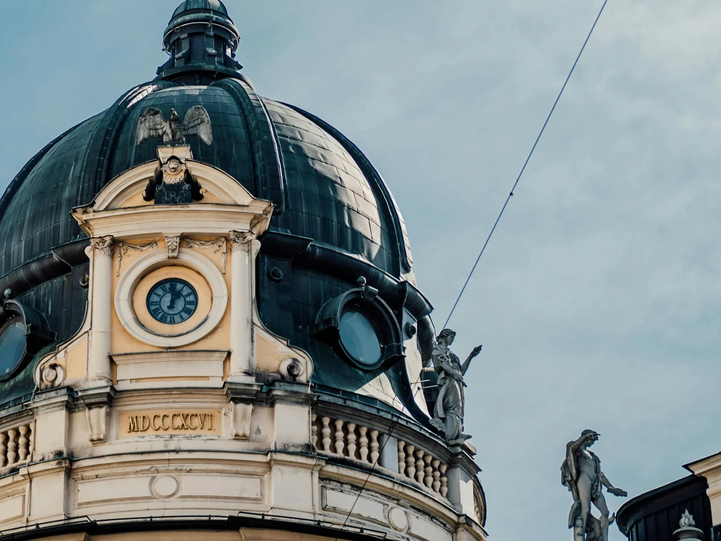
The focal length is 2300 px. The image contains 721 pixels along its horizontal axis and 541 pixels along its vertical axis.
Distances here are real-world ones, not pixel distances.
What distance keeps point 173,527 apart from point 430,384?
22.5 feet

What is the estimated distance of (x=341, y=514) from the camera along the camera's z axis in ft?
109

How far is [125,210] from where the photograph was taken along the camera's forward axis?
35039mm

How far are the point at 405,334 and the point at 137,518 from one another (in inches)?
282

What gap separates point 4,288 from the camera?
124ft

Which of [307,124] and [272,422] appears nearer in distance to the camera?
[272,422]

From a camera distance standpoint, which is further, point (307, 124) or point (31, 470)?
point (307, 124)

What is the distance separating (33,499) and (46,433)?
1.05 m

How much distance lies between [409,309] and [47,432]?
24.7ft

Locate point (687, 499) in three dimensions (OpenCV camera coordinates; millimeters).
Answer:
(5549, 3886, 39940)

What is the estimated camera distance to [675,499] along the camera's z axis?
4018 centimetres

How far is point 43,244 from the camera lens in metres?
37.7

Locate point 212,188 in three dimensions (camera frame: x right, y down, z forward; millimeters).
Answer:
(-2280, -1264, 35437)

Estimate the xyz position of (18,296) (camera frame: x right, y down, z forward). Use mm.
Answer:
(-5609, 434, 37597)

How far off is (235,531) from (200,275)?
4652mm

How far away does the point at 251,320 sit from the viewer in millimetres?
34546

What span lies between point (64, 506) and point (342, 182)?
852cm

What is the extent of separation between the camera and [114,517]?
107 ft

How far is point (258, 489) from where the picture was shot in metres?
33.1

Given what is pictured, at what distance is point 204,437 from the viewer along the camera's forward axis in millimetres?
33486
